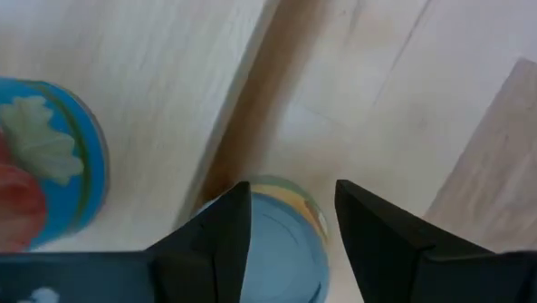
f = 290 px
distance, fingertips to the small can at column 40, row 151 (cm) ... 8.3
